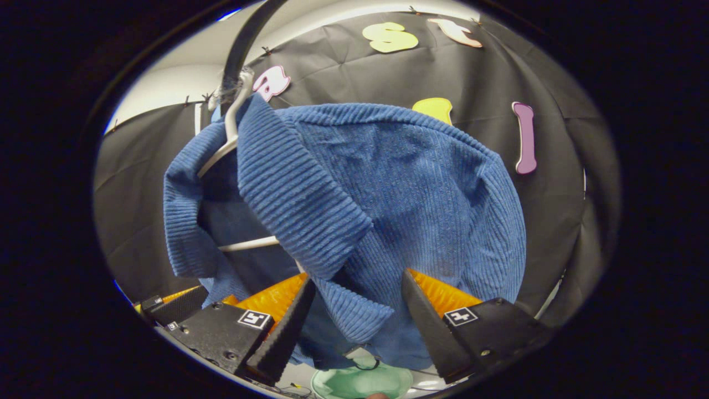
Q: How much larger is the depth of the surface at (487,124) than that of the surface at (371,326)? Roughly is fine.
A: 0.30m
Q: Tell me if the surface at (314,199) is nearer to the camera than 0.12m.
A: yes
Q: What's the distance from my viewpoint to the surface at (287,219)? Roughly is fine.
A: 0.07m
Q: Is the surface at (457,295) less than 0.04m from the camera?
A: no
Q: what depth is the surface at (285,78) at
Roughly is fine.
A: 0.49m
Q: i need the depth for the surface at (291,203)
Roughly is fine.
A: 0.07m
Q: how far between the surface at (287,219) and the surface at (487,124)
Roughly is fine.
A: 0.60m
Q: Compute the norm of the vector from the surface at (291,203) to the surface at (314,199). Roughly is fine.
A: 0.01m
